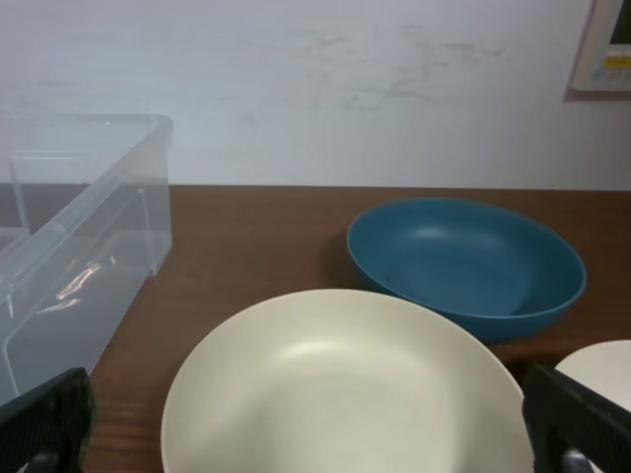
Moving forward 80 mm along where it's aimed, does the hand stay short of the large white bowl at (338, 382)? Answer yes or no.

yes

How much do the fingers need to go left or right to get in line with the blue bowl at (455, 255), in millimeters? Reply in plain English.

The horizontal offset in the image from the tool tip to the blue bowl at (455, 255) is 165 mm right.

Please estimate how far the blue bowl at (455, 255) lies ahead of the gripper tips along its pointing axis. I need it in millimeters. Reply in plain English.

Only counting the approach direction, the blue bowl at (455, 255) is forward of the fingertip plane by 334 mm.

Horizontal alignment with the large white bowl at (338, 382) requires moving which way, left or right? Reply in plain English.

Compared with the jaws, the large white bowl at (338, 382) is off to the right.

